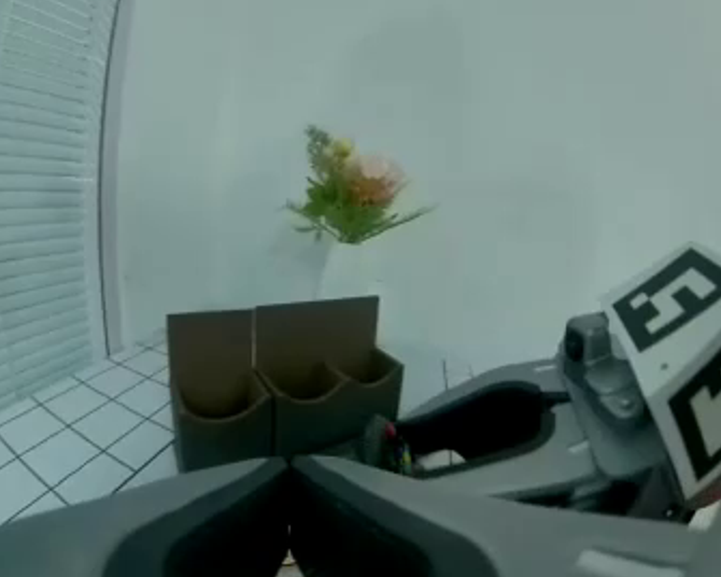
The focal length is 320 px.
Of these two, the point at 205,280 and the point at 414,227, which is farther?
the point at 205,280

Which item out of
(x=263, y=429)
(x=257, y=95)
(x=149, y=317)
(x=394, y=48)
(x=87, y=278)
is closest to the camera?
(x=263, y=429)

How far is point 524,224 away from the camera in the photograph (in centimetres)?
58.2

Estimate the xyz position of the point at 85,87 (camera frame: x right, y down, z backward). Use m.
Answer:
(-0.383, -0.309, -0.327)

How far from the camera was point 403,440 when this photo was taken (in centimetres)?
18.8

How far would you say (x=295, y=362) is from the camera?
32.5cm

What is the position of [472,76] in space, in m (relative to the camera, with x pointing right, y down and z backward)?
(0.216, -0.385, -0.546)

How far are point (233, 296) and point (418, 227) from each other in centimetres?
42.7

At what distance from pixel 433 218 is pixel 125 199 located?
20.94 inches

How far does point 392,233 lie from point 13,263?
0.614 meters

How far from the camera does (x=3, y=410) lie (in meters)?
0.253

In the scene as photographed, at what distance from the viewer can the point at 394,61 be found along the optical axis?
56.0cm

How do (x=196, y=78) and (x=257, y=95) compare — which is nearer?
(x=196, y=78)

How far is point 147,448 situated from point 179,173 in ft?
1.603

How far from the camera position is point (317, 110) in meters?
0.600

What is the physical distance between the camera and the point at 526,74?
0.530 meters

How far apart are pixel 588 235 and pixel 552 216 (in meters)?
0.080

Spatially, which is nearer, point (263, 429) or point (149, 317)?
point (263, 429)

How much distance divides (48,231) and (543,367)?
0.569 meters

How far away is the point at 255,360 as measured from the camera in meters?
0.296

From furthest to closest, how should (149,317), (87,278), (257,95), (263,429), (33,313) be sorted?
1. (257,95)
2. (149,317)
3. (87,278)
4. (33,313)
5. (263,429)

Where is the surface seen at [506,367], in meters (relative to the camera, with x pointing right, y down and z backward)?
(0.097, 0.050, -0.209)

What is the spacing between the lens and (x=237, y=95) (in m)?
0.615
